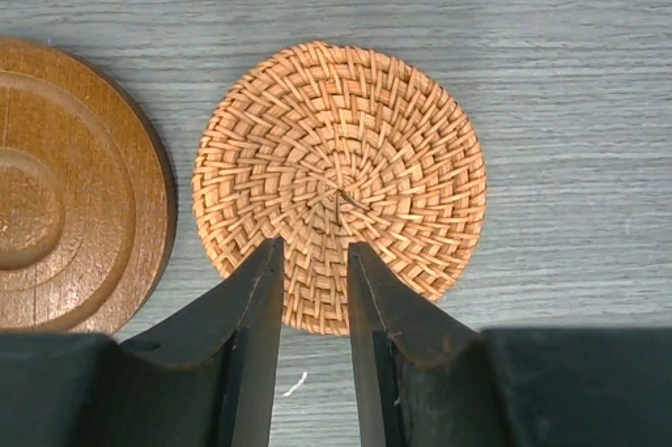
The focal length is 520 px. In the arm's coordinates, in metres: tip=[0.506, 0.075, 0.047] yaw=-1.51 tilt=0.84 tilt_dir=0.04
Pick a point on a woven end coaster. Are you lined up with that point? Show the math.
Woven end coaster: pixel (340, 186)
Going straight down, the gripper lands at: (313, 241)
Offset right in the picture ≈ 0.008 m
Offset up in the picture ≈ 0.019 m
Picture right, in the arm's axes = (cos(yaw), sin(yaw)) = (cos(-1.51), sin(-1.51)) = (0.061, -0.998)
Picture up, in the arm's axes = (-sin(yaw), cos(yaw)) = (0.998, 0.061)
Move = offset right × picture right + offset up × picture up = 0.008 × (0.061, -0.998) + 0.019 × (0.998, 0.061) = (0.019, -0.007) m
Target = tip + move = (0.506, 0.075) + (0.019, -0.007) = (0.525, 0.068) m
Length of the move = √(0.019² + (-0.007)²) = 0.02025 m
Lined up (within 0.02 m)? 0.02025 ≥ 0.02, so no
